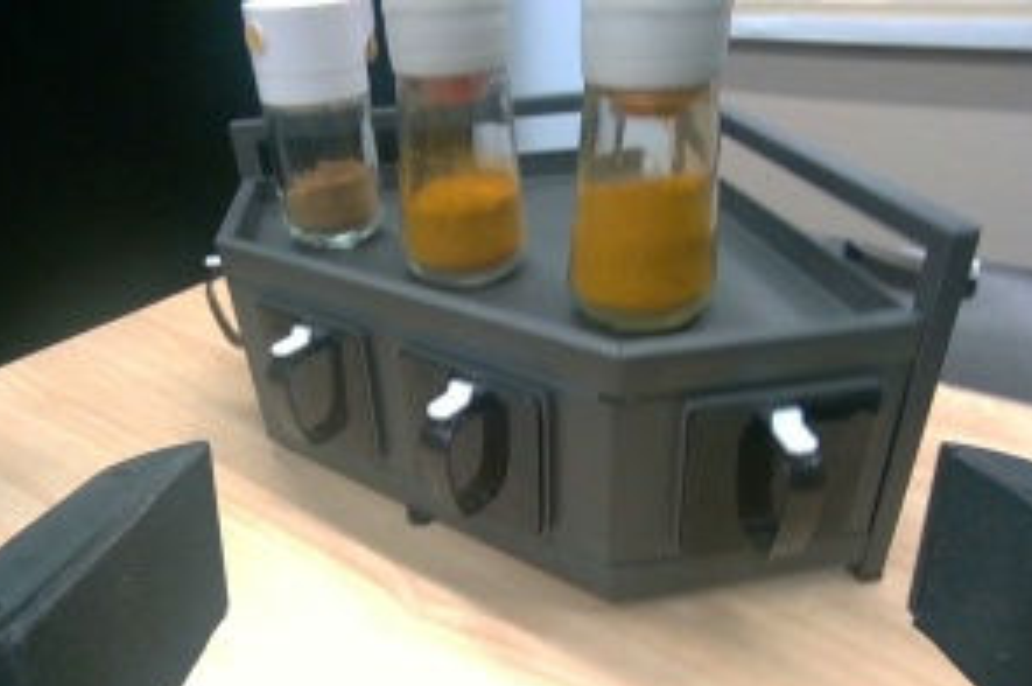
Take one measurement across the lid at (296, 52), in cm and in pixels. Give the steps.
Actual size ≈ 5.9 cm
Endpoints: (250, 52), (365, 52)
Apparent size = 365 − 250 = 115 px
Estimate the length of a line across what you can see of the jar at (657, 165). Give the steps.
Actual size ≈ 5.4 cm
Endpoints: (579, 161), (715, 168)
Apparent size = √((715 − 579)² + (168 − 161)²) = 136 px
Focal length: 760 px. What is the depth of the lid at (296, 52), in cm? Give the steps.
Depth = focal length × actual size ÷ apparent size = 760 × 5.9 ÷ 115 = 39.0 cm
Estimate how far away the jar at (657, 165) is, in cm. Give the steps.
Depth = focal length × actual size ÷ apparent size = 760 × 5.4 ÷ 136 = 30.2 cm
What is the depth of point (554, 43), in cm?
167.3
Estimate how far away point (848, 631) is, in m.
0.346
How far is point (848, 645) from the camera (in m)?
0.340
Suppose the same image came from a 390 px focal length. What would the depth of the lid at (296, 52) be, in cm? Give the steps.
Depth = focal length × actual size ÷ apparent size = 390 × 5.9 ÷ 115 = 20.0 cm
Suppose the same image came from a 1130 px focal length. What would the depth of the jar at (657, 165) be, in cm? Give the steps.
Depth = focal length × actual size ÷ apparent size = 1130 × 5.4 ÷ 136 = 44.9 cm
